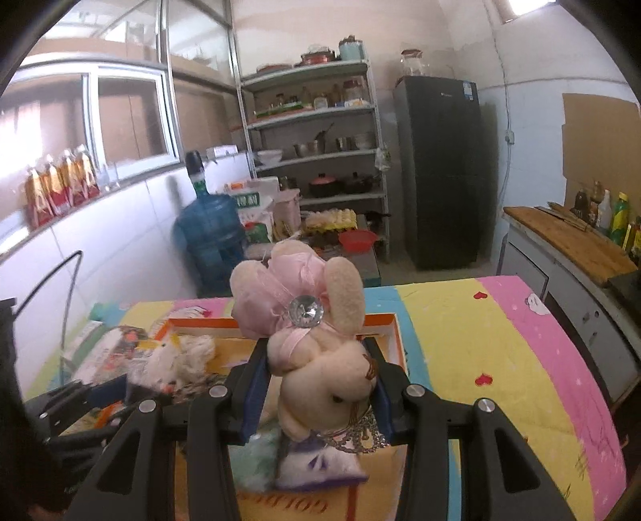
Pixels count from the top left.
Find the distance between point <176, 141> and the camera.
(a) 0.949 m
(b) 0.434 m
a

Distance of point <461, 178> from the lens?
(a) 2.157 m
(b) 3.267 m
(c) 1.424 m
c

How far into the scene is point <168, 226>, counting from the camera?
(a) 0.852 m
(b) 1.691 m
a

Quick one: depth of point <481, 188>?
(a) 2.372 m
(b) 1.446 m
b

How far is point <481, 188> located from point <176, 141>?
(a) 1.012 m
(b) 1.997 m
b

